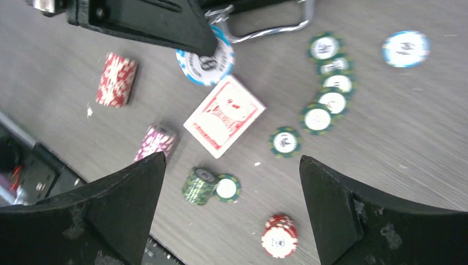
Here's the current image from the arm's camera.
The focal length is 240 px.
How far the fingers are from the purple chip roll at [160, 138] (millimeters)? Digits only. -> 186
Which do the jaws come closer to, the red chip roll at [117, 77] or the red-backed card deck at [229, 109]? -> red-backed card deck
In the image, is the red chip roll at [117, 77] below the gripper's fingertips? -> no
